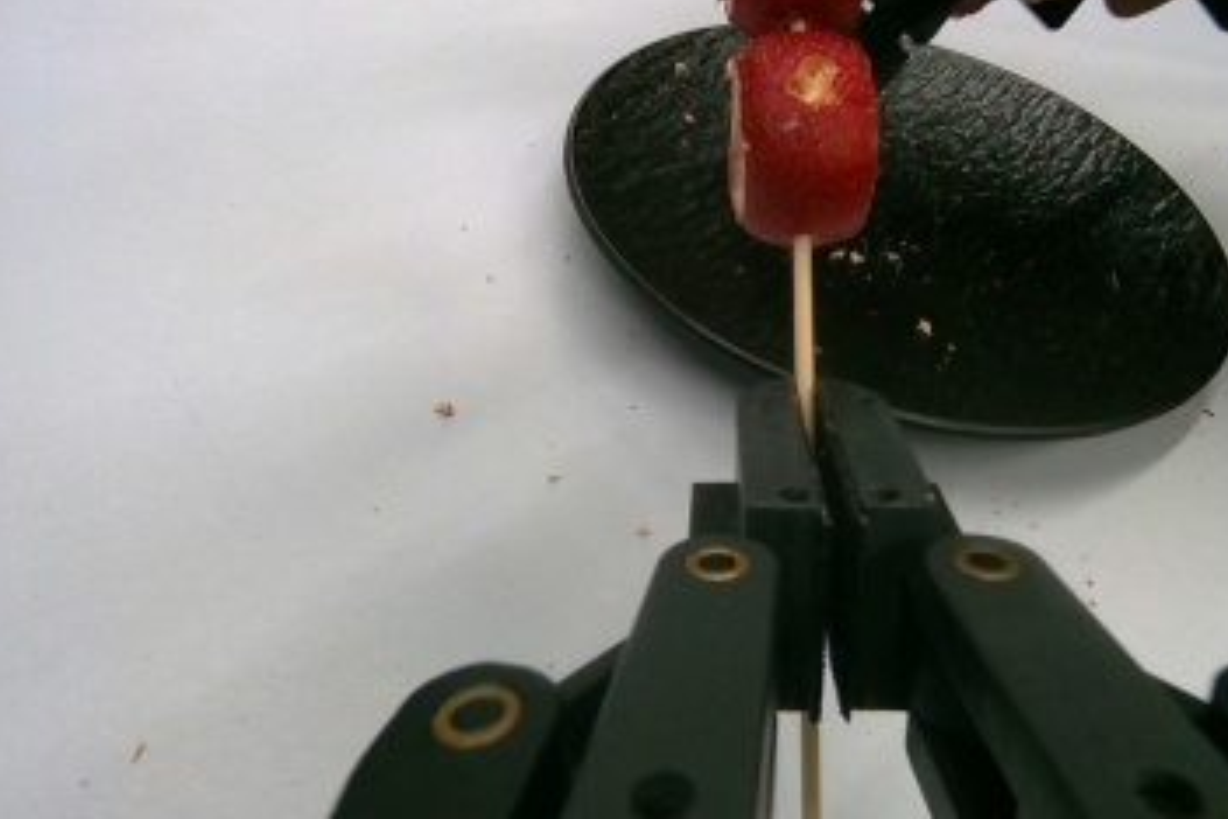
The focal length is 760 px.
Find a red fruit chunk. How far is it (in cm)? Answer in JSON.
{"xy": [802, 110], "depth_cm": 8.5}
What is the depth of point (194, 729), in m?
0.128
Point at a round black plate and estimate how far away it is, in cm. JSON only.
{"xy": [1026, 295], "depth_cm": 22.7}
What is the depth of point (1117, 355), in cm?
20.5
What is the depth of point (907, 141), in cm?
27.9
